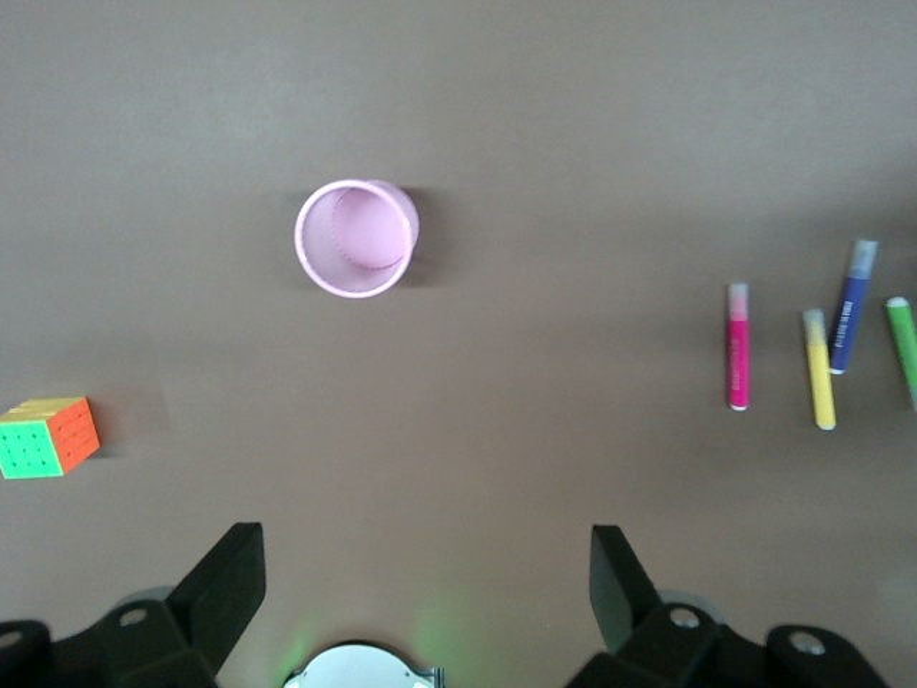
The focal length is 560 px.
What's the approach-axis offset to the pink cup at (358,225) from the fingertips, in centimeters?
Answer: 36.4 centimeters.
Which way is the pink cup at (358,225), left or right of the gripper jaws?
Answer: Left.
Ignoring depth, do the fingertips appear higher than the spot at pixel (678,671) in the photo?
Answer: Yes.
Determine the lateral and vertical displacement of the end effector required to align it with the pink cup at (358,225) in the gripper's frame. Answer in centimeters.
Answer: 8.6 centimeters to the left, 14.6 centimeters up.
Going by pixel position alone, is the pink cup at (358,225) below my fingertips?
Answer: No.
